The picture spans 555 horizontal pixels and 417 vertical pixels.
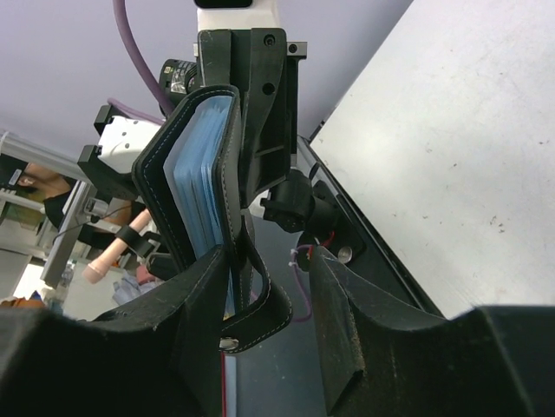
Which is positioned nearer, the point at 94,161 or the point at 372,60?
the point at 94,161

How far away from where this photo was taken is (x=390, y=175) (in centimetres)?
54.4

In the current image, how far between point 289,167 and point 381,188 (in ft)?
1.11

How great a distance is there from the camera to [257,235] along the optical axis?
82.1 centimetres

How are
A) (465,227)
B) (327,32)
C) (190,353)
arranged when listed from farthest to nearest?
1. (327,32)
2. (465,227)
3. (190,353)

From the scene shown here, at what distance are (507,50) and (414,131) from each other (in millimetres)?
153

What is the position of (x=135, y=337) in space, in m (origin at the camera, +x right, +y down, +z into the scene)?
(-0.020, 0.018, 0.048)

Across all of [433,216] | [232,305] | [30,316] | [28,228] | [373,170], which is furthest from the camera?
[28,228]

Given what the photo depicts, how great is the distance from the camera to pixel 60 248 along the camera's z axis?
2.778ft

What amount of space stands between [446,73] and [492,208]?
245 mm

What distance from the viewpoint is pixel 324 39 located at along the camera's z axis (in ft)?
2.37

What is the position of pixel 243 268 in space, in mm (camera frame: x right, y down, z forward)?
(-14, 27, 148)

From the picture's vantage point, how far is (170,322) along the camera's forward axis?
0.217 feet

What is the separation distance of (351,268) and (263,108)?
15.40 inches

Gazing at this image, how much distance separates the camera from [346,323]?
76 millimetres

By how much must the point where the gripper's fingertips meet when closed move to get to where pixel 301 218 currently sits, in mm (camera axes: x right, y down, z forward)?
(43, -1, 391)

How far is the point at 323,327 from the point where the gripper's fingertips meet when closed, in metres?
0.05

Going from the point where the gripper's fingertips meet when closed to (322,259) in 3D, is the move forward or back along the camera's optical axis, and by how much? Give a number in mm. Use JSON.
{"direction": "back", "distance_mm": 29}

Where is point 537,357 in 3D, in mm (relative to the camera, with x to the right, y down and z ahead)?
(24, 14, 31)

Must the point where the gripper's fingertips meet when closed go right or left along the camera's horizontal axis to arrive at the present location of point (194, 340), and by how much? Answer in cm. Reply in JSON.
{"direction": "left", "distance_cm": 1.7}

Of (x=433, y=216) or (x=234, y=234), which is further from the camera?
(x=433, y=216)

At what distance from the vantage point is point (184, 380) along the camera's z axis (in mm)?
74

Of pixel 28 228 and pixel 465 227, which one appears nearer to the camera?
pixel 465 227

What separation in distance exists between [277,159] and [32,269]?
3.23m

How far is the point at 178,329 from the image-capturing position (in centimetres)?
6.9

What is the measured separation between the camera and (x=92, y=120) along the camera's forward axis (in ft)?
2.23

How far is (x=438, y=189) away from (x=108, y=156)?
0.44 meters
